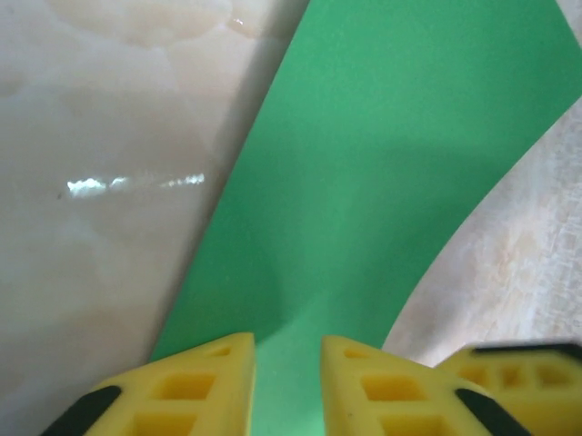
Say which is nearer to the lens: the spot at pixel x=132, y=103 or the spot at pixel x=239, y=280.
The spot at pixel x=132, y=103.
How far is the glossy marbled table located at x=91, y=291 to the spot at pixel x=494, y=282, in mm?
220 millimeters.
By how much does the camera's distance to the spot at pixel x=494, y=282 exceed its distance to the glossy marbled table located at x=91, y=291, in mm?
144 millimeters.
